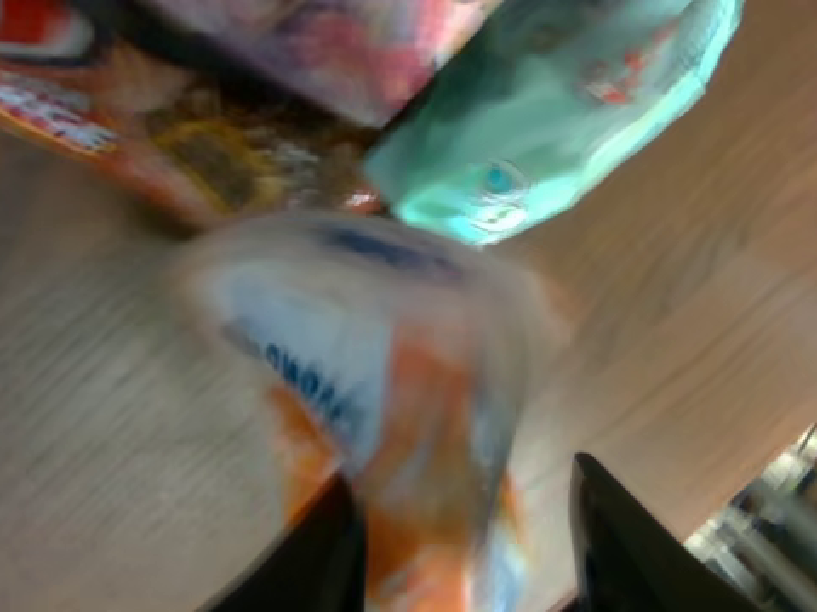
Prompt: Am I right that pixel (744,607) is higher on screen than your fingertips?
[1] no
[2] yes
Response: [1]

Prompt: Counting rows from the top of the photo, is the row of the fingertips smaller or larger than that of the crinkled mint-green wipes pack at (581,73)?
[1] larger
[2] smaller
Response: [1]

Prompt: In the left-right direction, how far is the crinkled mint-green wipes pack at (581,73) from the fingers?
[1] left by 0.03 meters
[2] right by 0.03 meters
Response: [2]

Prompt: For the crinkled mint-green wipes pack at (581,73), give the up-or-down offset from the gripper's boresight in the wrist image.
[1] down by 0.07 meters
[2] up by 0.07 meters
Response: [2]

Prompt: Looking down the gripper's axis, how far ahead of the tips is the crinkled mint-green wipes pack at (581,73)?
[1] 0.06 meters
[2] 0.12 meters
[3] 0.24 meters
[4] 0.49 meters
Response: [1]

